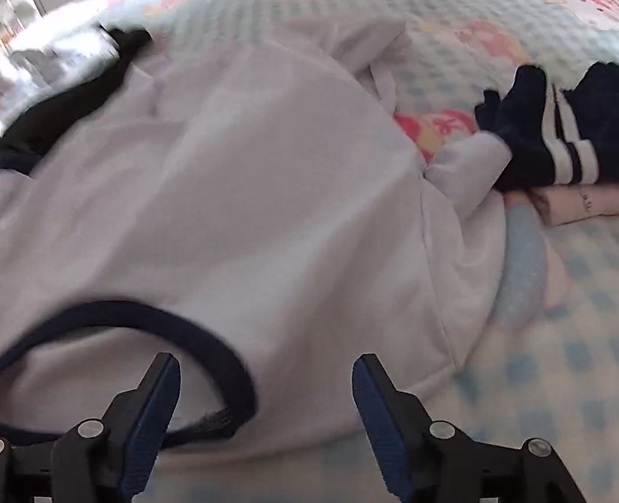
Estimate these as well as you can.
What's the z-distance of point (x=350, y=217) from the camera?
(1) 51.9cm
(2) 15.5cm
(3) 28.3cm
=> (2)
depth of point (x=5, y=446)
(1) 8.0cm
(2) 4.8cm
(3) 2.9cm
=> (2)
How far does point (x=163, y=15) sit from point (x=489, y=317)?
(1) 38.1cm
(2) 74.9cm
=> (2)
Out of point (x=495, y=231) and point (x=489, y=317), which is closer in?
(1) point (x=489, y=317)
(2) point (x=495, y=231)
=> (1)
